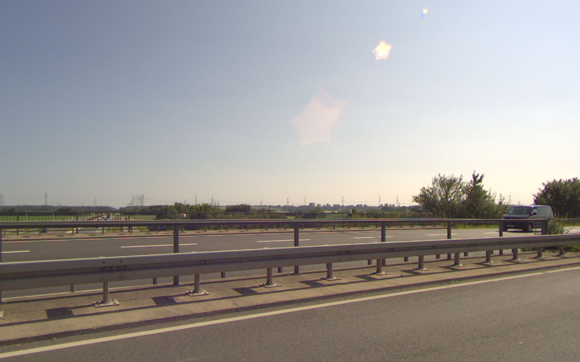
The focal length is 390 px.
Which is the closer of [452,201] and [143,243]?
[143,243]

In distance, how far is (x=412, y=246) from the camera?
8.36 m

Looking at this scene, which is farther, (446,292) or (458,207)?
(458,207)

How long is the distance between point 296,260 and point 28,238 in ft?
46.0

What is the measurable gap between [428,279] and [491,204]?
1540 inches

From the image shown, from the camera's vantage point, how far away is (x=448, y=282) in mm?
7656

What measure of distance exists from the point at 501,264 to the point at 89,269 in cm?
903

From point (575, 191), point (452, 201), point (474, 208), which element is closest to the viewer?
point (452, 201)

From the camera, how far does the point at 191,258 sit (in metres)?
5.52

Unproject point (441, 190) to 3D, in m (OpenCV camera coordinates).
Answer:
(15.65, 0.99, 42.28)

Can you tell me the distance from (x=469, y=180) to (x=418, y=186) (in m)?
5.16

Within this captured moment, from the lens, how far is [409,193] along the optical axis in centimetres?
4274

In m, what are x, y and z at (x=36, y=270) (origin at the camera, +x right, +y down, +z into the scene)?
(-3.00, 1.01, 4.38)

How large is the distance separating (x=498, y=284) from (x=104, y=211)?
695 inches

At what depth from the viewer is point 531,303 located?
6215mm

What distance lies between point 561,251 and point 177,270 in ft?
39.7

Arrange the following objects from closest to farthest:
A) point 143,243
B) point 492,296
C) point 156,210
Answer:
point 492,296 < point 143,243 < point 156,210

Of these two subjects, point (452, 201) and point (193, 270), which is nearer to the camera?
point (193, 270)

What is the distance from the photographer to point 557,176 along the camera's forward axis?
55.2 meters

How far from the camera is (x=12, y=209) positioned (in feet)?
55.2

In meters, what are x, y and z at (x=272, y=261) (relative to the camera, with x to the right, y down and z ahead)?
(-0.29, 1.25, 6.25)

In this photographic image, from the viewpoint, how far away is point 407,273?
7950 mm

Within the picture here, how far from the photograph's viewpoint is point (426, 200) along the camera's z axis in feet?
138
